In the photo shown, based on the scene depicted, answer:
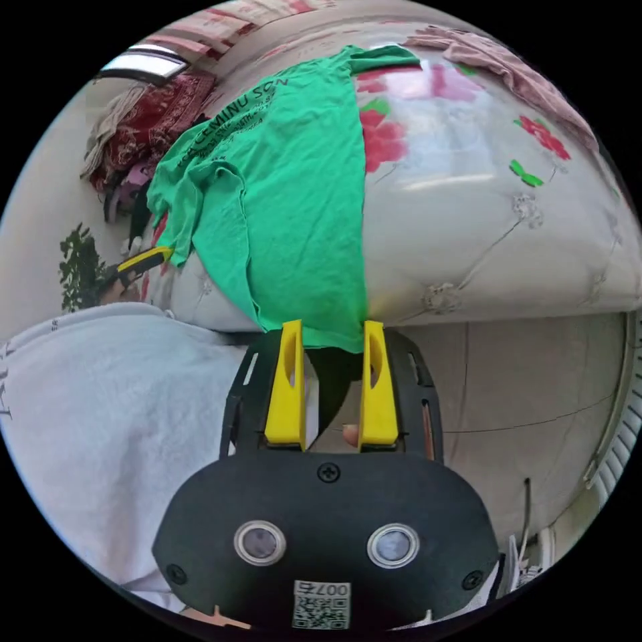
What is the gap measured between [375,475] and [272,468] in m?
0.03

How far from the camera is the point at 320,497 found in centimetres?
3.9

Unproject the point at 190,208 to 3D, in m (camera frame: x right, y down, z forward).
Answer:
(-0.240, -0.219, 0.252)

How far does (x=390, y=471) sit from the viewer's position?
43 mm

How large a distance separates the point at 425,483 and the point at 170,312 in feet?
1.38

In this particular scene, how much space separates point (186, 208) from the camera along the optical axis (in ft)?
0.85

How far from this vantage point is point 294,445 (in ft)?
0.20

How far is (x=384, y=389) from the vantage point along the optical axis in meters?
0.07

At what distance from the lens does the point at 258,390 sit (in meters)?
0.08

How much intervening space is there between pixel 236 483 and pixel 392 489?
0.04 meters

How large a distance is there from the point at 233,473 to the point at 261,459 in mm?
10

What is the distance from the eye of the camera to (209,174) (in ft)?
0.74

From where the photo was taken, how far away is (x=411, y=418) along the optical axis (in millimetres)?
63

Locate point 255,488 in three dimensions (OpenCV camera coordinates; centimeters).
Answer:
(-1.9, 4.5, 4.0)

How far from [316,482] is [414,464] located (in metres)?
0.03

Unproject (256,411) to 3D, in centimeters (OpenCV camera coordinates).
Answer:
(-2.6, 3.3, 6.8)

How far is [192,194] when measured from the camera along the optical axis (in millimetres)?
250
